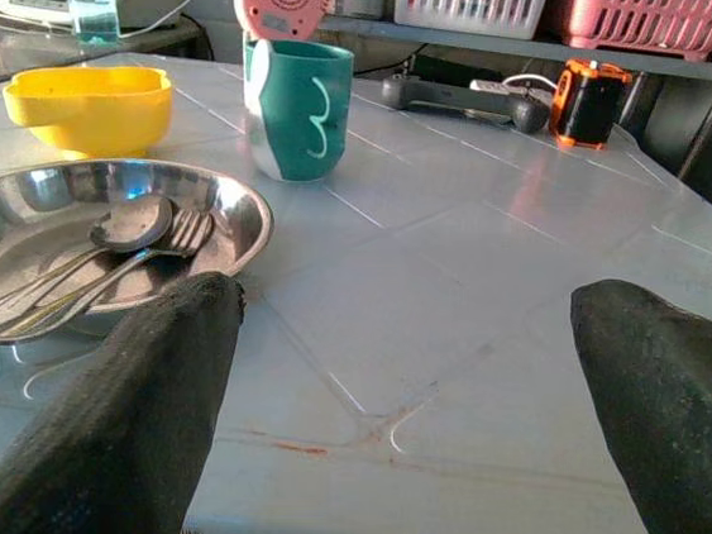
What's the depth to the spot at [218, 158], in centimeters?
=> 42.1
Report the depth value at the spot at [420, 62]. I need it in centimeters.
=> 102.7
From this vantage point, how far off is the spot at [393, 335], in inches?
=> 9.8
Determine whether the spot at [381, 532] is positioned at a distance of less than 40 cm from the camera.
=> Yes
